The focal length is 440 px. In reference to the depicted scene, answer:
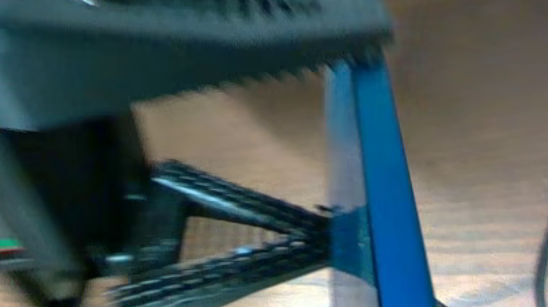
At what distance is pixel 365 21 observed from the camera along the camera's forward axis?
96 mm

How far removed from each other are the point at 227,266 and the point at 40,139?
75mm

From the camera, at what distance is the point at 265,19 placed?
0.303 feet

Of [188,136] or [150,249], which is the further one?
[188,136]

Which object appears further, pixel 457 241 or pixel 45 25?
pixel 457 241

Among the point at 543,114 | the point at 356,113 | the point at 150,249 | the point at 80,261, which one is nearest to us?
the point at 356,113

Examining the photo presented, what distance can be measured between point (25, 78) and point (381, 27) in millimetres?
69

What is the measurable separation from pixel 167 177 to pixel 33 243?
7.4 cm

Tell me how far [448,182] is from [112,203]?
209mm

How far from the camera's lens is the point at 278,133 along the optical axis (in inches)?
12.44

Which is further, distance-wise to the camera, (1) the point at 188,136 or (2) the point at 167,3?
(1) the point at 188,136

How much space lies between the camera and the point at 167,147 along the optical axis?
0.34m

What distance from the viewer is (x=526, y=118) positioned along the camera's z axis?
0.877ft

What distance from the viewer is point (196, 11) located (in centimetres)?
9.5

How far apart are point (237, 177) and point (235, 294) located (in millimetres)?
183

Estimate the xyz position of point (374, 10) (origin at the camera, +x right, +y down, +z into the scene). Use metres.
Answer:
(0.022, -0.031, 0.099)

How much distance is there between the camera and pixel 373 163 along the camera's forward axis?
0.08 m

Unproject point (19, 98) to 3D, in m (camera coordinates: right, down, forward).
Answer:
(-0.041, -0.009, 0.069)

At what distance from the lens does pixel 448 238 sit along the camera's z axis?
26.8 centimetres

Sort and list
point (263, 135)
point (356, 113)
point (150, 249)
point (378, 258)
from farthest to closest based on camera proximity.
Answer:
point (263, 135)
point (150, 249)
point (356, 113)
point (378, 258)

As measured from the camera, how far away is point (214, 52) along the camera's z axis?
0.08m

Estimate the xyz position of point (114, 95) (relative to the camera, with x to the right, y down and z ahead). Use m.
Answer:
(-0.028, -0.010, 0.076)

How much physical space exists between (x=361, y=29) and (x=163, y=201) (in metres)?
0.10
